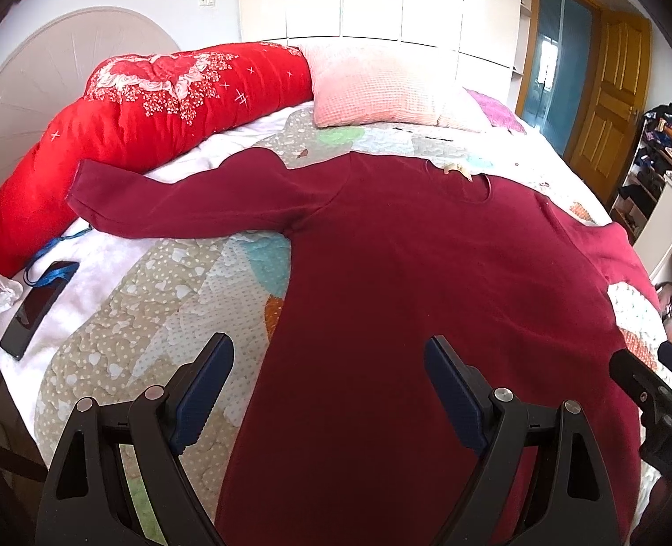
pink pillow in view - Yes
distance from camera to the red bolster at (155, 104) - 31.0 centimetres
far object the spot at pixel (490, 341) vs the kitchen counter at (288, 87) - Not in this picture
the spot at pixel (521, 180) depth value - 37.6 centimetres
